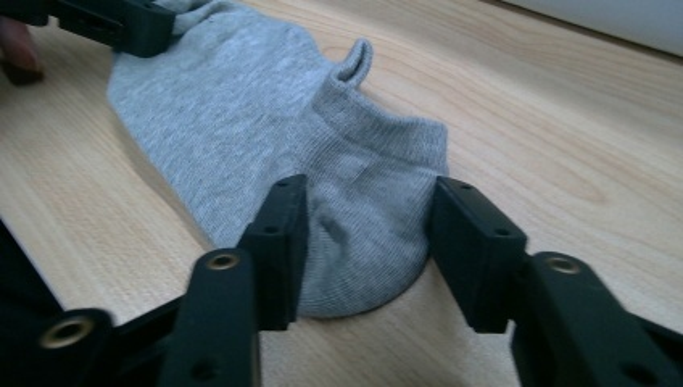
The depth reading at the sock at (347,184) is 10 cm.
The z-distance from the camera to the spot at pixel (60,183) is 13 cm.
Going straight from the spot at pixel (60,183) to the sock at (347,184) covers 12 cm.
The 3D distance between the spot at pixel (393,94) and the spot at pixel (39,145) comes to 15 cm.
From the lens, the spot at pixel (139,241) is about 12 cm away.
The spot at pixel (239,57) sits 15 cm from the camera.
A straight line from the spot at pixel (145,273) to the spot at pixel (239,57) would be 9 cm long.
